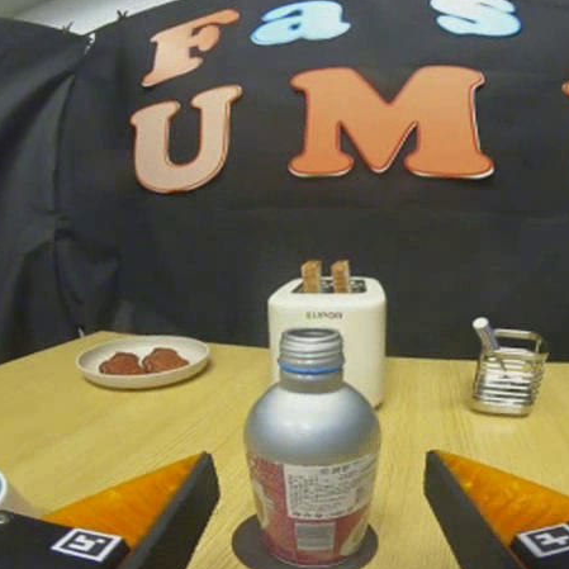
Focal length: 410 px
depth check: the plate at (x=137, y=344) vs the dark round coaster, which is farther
The plate.
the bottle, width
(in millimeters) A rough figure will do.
About 69 mm.
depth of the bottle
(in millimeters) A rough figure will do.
About 191 mm.
